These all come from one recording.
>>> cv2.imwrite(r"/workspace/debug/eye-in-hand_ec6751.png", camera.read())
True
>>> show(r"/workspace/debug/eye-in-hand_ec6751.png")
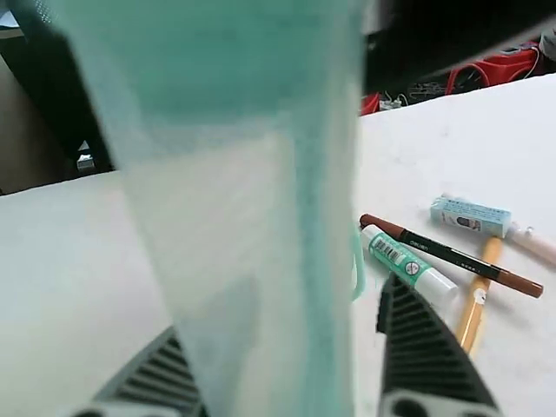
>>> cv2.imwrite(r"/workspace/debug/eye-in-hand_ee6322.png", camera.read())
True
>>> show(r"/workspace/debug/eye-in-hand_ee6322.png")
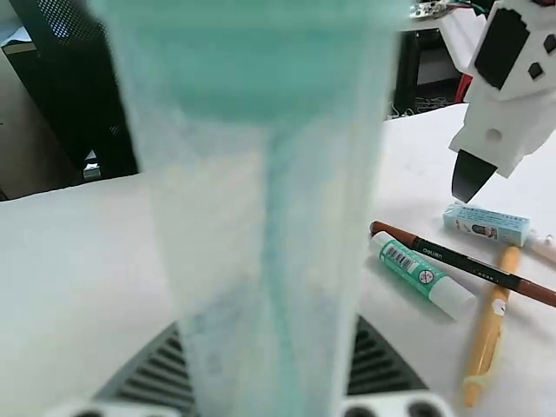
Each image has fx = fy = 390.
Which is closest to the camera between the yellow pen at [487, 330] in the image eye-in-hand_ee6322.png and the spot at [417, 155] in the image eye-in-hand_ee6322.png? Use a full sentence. The yellow pen at [487, 330] in the image eye-in-hand_ee6322.png and the spot at [417, 155] in the image eye-in-hand_ee6322.png differ in depth, and the closer of them is the yellow pen at [487, 330] in the image eye-in-hand_ee6322.png.
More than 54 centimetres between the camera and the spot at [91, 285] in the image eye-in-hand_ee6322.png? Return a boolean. False
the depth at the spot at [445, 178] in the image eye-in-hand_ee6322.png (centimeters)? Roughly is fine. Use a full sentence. The image puts the spot at [445, 178] in the image eye-in-hand_ee6322.png at a depth of 34 centimetres.
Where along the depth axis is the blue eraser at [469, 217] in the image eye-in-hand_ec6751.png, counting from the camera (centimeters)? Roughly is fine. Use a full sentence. In camera coordinates, the blue eraser at [469, 217] in the image eye-in-hand_ec6751.png has a depth of 29 centimetres.
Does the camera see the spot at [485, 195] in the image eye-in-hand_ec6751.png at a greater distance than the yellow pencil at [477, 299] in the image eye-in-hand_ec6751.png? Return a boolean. True
